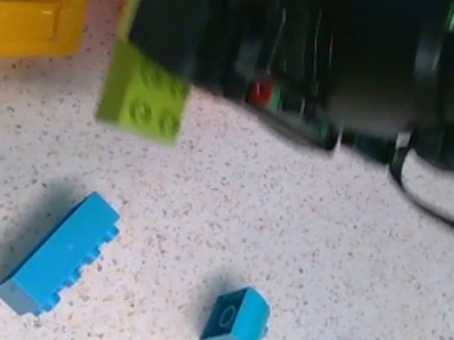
Mirror this picture across its vertical midline: is the blue studded plastic brick at (58, 256) now left or right of centre?

right

Hit the blue studded plastic brick at (58, 256) from its right side, as seen in the image: would it move toward the picture's middle?

no

